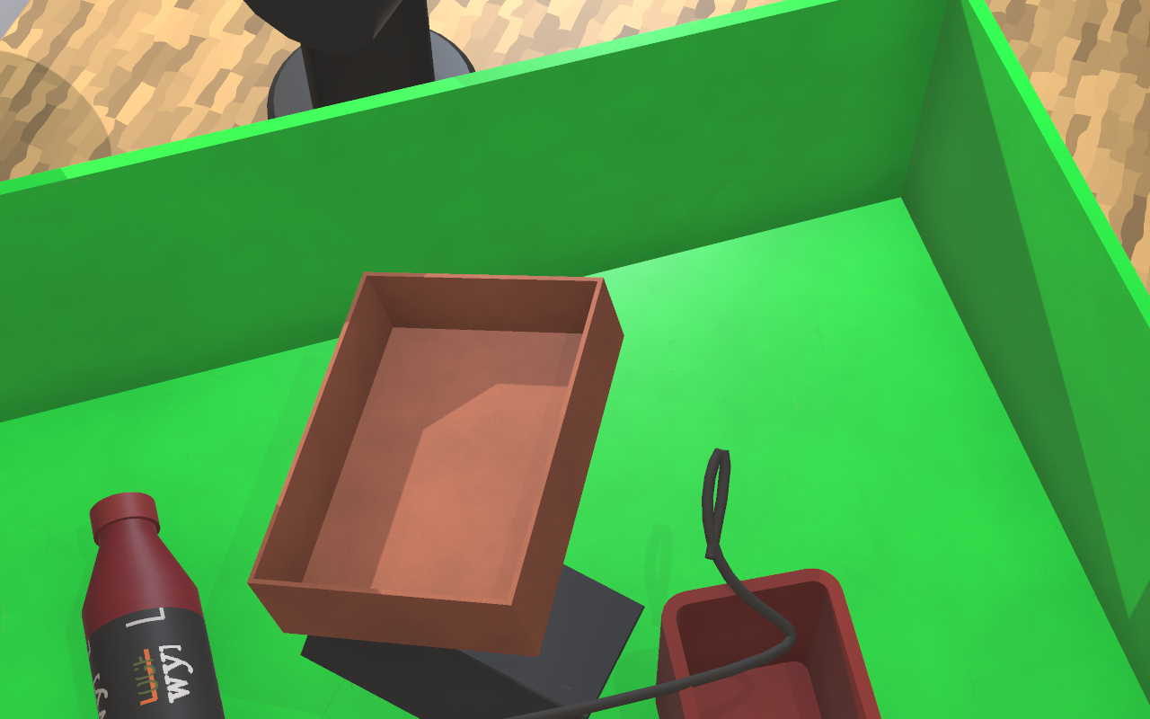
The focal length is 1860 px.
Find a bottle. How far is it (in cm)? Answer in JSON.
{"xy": [145, 621], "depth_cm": 80.0}
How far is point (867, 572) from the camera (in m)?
0.867
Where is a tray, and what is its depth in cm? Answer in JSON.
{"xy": [443, 462], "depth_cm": 78.1}
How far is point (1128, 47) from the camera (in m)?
1.040
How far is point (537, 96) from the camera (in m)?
0.827
